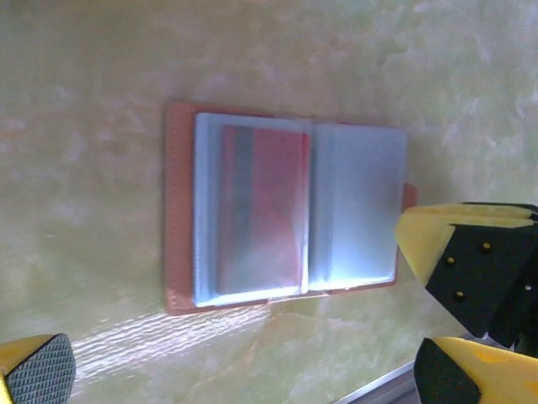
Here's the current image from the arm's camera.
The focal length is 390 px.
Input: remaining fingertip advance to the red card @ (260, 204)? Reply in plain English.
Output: Looking down the gripper's axis, the fingertips are behind the red card @ (260, 204) by 0.111 meters.
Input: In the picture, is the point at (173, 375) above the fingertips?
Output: No.
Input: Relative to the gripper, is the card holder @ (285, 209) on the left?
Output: No
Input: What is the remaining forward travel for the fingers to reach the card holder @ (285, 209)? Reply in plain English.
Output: Measured along the approach axis, the fingertips are short of the card holder @ (285, 209) by 0.117 meters.
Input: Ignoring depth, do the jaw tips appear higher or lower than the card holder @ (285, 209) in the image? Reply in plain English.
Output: The jaw tips are lower in the image.
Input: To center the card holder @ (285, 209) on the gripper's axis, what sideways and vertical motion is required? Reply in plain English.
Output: To center the card holder @ (285, 209) on the tool axis, the gripper moves 0.021 meters to the right and 0.031 meters down.
